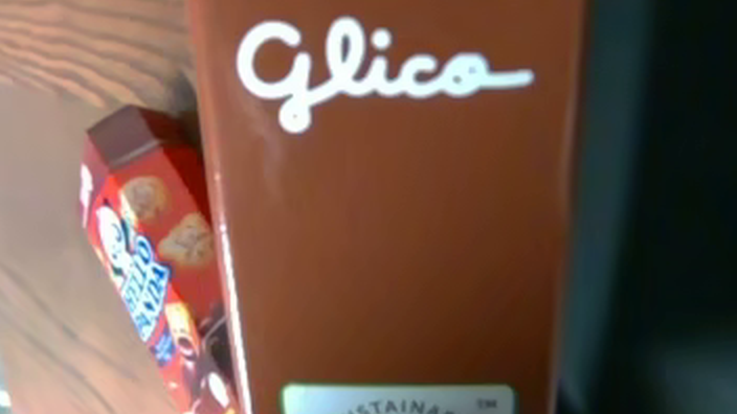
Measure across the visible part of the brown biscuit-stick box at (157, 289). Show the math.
Physical span ≈ 12.8 cm
Opposite edges: (129, 106), (175, 404)
Span in pixels = √((175 − 129)² + (404 − 106)²) = 302 px
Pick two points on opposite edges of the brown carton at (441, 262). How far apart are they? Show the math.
Physical span ≈ 2.9 cm
Opposite edges: (220, 262), (564, 262)
Span in pixels = 564 − 220 = 344 px
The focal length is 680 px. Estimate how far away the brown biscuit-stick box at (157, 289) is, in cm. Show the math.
Distance = focal length × physical span / span in pixels = 680 × 12.8 / 302 = 28.8 cm
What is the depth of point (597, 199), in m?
0.16
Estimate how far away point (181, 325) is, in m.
0.26
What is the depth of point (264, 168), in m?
0.05
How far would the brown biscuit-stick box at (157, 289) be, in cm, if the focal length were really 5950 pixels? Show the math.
Distance = focal length × physical span / span in pixels = 5950 × 12.8 / 302 = 252.2 cm
